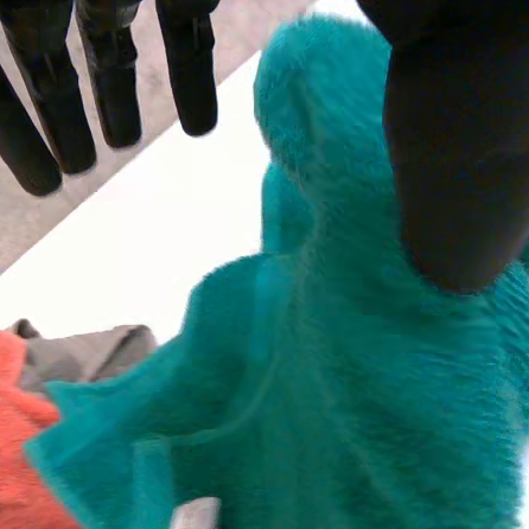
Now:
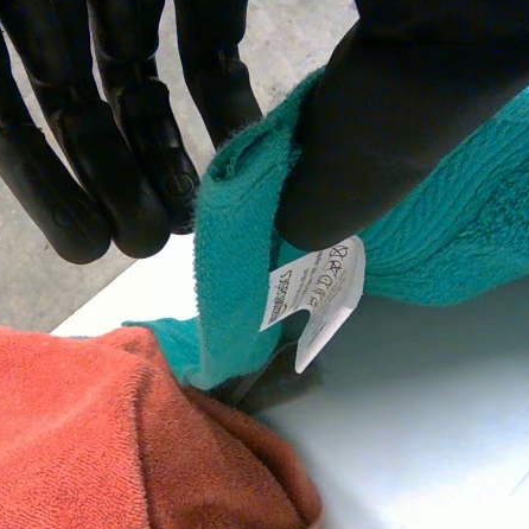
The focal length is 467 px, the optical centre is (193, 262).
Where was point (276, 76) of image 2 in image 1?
[154, 63]
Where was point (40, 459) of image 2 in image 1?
out of view
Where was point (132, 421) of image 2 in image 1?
out of view
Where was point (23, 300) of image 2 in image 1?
out of view
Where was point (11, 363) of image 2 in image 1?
out of view
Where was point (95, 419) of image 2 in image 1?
out of view
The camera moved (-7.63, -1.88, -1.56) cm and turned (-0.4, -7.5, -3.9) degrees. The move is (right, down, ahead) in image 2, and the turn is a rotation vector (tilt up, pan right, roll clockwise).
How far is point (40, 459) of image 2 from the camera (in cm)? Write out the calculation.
In image 1: out of view, so can't triangulate
Estimated depth ≈ 22.1 cm
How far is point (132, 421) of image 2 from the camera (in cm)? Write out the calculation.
In image 1: out of view, so can't triangulate
Estimated depth ≈ 23.5 cm
